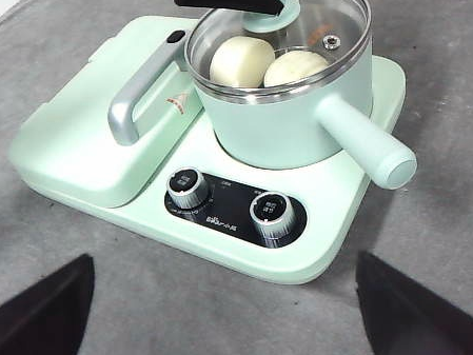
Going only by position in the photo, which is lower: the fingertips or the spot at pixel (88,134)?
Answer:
the fingertips
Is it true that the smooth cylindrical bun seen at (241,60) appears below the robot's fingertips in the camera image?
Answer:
no
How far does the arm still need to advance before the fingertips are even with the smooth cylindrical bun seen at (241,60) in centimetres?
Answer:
32.0 cm
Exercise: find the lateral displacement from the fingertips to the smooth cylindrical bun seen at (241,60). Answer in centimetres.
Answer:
1.6 cm to the right
